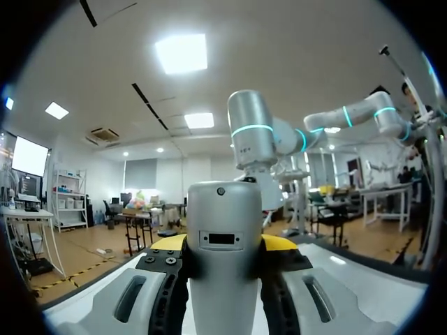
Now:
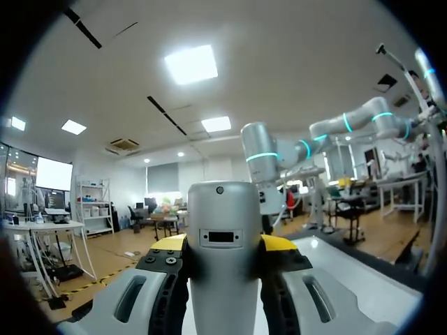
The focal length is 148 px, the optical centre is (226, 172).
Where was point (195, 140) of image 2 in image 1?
[176, 136]
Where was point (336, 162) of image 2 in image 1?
[319, 169]
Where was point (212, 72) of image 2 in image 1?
[202, 64]
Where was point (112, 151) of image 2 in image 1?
[91, 140]
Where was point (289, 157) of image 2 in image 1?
[287, 140]
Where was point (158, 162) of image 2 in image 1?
[137, 157]
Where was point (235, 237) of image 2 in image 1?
moved
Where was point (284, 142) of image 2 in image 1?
[282, 122]
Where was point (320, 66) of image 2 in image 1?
[313, 70]
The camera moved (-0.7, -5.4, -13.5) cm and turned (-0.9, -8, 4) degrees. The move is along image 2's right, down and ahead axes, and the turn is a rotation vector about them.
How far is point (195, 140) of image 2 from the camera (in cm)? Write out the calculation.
Same point in image 1: (176, 136)
Lens distortion: small
Corrected for the turn = (176, 136) rotated by (0.9, 8, -4) degrees = (196, 138)
Shift in y = 138 - 140 = -2 px, too small to triangulate
Estimated depth ≈ 404.1 cm
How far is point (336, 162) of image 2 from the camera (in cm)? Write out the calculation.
Same point in image 1: (319, 169)
Lens distortion: too large to triangulate
Estimated depth ≈ 386.1 cm
